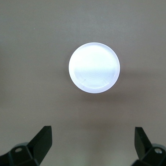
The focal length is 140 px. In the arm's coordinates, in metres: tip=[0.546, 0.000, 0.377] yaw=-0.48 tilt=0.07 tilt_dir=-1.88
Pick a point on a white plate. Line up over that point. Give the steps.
White plate: at (94, 67)
Going straight down, the gripper lands at: (98, 76)
Offset right in the image ≈ -0.015 m
Offset up in the image ≈ 0.034 m
Image right, in the arm's axes = (cos(yaw), sin(yaw)) = (cos(-0.48), sin(-0.48)) = (0.887, -0.462)
Image up, in the arm's axes = (-sin(yaw), cos(yaw)) = (0.462, 0.887)
Move = offset right · image right + offset up · image up = -0.015 · (0.887, -0.462) + 0.034 · (0.462, 0.887) = (0.002, 0.037) m
Goal = tip + move = (0.546, 0.000) + (0.002, 0.037) = (0.548, 0.037) m
Length of the move = √(0.002² + 0.037²) = 0.037 m
Lined up before moving (within 0.02 m)? 0.037 ≥ 0.02, so no
